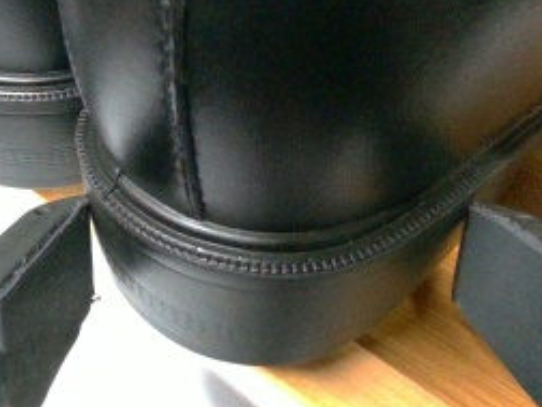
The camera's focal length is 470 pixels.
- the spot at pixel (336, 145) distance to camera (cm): 7.0
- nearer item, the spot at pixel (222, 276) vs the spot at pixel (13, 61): spot at pixel (222, 276)
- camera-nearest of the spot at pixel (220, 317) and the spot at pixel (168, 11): spot at pixel (168, 11)
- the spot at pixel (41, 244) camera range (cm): 7.2
